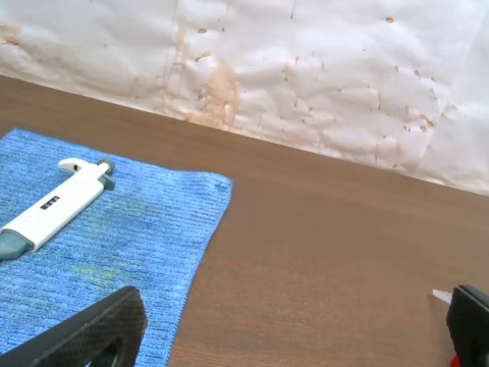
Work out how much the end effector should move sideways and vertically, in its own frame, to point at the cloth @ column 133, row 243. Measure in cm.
It's 16.2 cm left and 11.9 cm down.
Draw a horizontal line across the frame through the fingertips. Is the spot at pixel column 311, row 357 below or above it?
The spot at pixel column 311, row 357 appears below the fingertips in the frame.
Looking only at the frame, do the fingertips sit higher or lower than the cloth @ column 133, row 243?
In the frame, the fingertips appear lower than the cloth @ column 133, row 243.
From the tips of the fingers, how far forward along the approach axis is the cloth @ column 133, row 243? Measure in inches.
Estimated 7.0 in.
